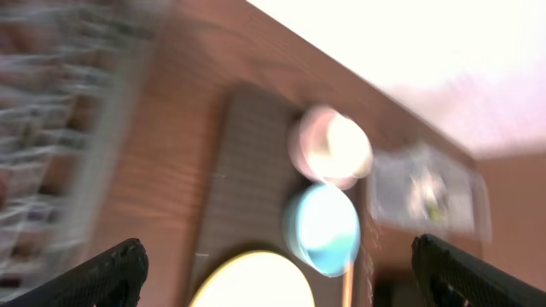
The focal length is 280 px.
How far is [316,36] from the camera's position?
490mm

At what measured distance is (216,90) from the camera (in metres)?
0.37

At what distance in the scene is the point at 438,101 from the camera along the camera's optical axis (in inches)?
25.40

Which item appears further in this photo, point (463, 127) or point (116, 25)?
point (463, 127)

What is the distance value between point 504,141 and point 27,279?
1056mm

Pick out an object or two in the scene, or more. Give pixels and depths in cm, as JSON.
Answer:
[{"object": "pale whitish cup-like bowl", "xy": [333, 147], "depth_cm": 36.6}, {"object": "grey plastic lattice dish rack", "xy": [60, 128], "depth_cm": 25.0}, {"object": "brown wooden table", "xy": [188, 68], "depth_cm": 34.9}, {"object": "pale yellow round plate", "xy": [252, 286], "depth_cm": 34.5}, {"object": "light blue bowl", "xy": [323, 225], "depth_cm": 42.9}, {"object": "dark brown serving tray", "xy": [248, 171], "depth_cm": 37.4}]

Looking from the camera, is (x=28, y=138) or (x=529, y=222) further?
(x=529, y=222)

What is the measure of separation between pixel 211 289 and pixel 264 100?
25.8 cm

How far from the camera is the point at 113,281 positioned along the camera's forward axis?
0.259 ft

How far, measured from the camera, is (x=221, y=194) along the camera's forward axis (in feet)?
1.13

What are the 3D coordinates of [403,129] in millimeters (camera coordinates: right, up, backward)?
(308, 59, -664)

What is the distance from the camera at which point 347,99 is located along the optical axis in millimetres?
544

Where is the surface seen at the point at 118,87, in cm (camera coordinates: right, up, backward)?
(-16.5, 7.0, -29.0)

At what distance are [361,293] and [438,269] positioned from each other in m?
0.47

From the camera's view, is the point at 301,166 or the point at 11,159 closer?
the point at 11,159

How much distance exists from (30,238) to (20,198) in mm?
34

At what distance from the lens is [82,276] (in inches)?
2.65

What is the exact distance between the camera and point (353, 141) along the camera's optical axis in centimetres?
39.3
